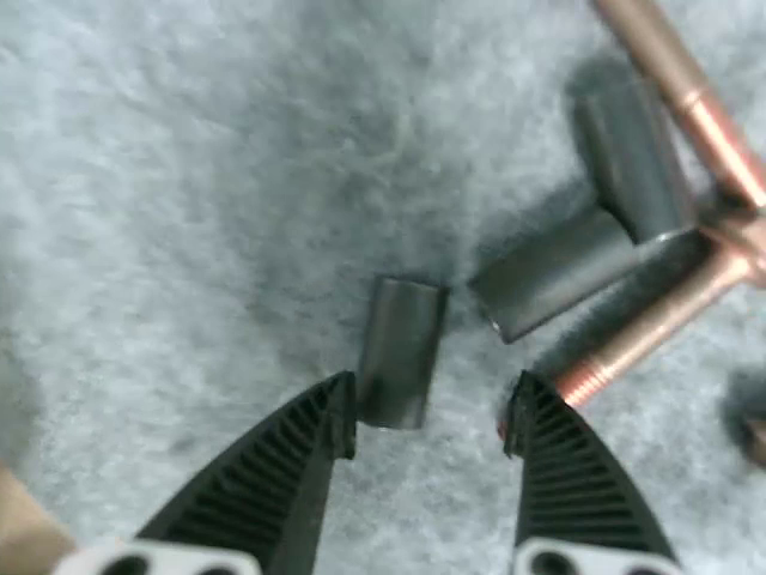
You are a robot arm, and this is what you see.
Depth to the sleeves, please.
=> about 4.9 inches
Edge to edge, how wide is the sleeves?
=> about 0.7 inches
What is the true length of the sleeves, not its size in pixels?
=> about 1.4 inches
How far is it from the copper bolt located at (682, 74) over to the sleeves located at (401, 352)?
=> about 3.4 inches
